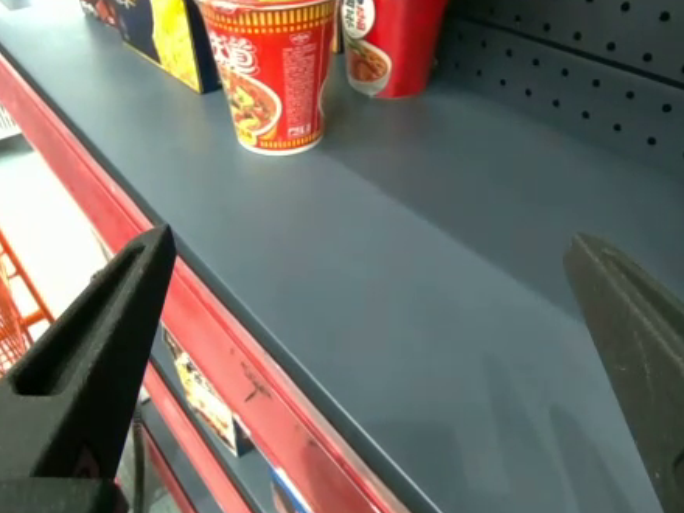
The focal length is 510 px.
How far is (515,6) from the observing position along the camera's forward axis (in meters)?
0.347

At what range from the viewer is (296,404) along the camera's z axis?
214mm

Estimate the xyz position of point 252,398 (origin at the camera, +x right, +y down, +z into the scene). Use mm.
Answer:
(-42, 67, 238)

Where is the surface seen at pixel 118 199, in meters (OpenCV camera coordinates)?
(-0.134, -0.034, 0.306)

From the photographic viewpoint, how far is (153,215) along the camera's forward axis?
30.1 centimetres

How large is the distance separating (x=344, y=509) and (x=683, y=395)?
0.157 m

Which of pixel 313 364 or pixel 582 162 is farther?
pixel 582 162

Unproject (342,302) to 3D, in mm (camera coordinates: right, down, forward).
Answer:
(1, 23, 253)

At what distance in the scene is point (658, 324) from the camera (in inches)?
3.57

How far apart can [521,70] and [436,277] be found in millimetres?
194

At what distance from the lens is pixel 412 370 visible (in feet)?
0.740

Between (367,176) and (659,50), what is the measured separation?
18.2 centimetres

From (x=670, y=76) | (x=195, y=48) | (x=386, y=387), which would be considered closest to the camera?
(x=386, y=387)

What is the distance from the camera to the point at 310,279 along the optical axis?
0.263 meters

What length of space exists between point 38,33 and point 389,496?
0.536 metres

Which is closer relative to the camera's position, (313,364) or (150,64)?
(313,364)

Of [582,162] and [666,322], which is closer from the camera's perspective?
[666,322]

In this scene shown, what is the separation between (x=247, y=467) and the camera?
0.550 metres

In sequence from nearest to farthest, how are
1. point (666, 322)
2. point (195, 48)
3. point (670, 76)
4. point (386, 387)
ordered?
point (666, 322) < point (386, 387) < point (670, 76) < point (195, 48)

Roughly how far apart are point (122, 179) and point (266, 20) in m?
0.138

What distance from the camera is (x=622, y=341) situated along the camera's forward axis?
0.324ft

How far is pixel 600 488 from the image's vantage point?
190mm

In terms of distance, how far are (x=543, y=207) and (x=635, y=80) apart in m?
0.099
